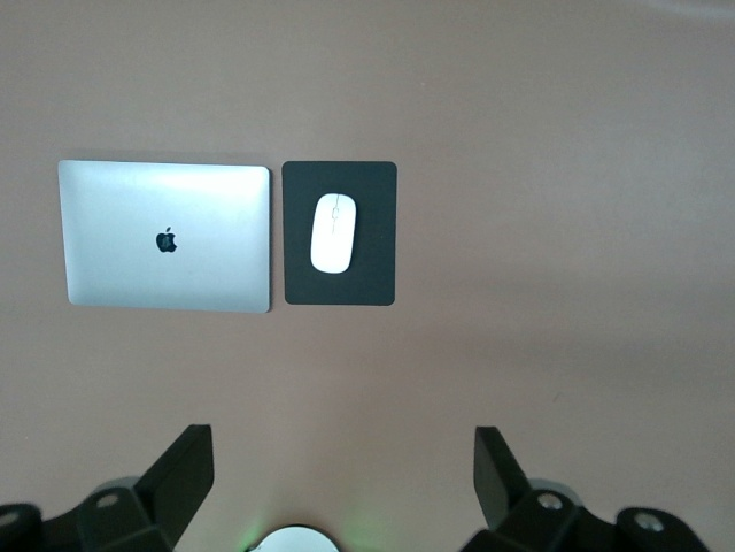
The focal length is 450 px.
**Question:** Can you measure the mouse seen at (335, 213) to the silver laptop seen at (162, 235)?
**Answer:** about 25.5 cm

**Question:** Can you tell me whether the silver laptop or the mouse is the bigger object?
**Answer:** the silver laptop

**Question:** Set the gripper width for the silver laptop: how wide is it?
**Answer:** about 21.0 cm

